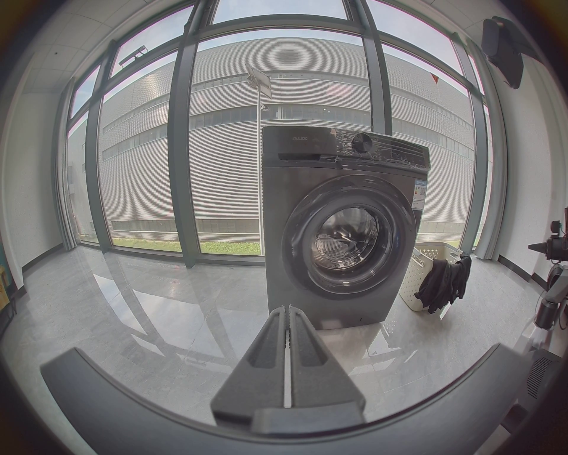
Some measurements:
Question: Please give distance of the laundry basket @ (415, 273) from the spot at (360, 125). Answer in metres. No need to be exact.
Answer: Somewhere around 1.03 m.

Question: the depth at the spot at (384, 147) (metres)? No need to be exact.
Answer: The camera is 0.38 m from the spot at (384, 147).

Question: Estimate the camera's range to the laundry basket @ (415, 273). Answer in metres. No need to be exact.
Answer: Roughly 0.67 m from the viewpoint.

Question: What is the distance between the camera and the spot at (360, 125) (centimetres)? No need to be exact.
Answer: About 91 cm from the camera.

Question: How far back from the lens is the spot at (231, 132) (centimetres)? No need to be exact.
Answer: Its depth is about 96 cm.

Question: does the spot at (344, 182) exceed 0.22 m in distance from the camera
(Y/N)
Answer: Y

